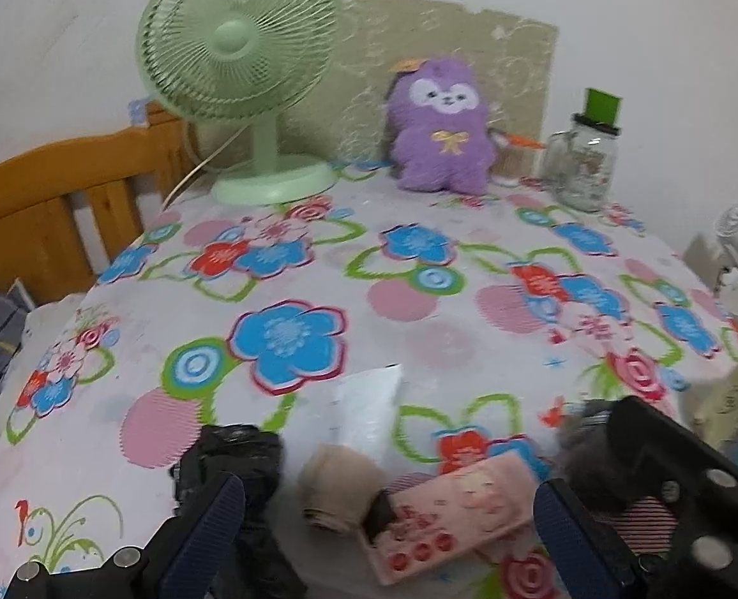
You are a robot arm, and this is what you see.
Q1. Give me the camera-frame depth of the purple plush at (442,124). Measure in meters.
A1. roughly 0.463 m

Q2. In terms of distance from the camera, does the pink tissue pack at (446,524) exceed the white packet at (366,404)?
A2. no

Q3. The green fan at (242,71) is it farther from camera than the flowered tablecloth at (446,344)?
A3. yes

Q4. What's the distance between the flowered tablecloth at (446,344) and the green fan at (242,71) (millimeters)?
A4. roughly 323 mm

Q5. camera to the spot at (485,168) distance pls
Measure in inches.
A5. roughly 19.3 in

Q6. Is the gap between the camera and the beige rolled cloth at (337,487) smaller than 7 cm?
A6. no

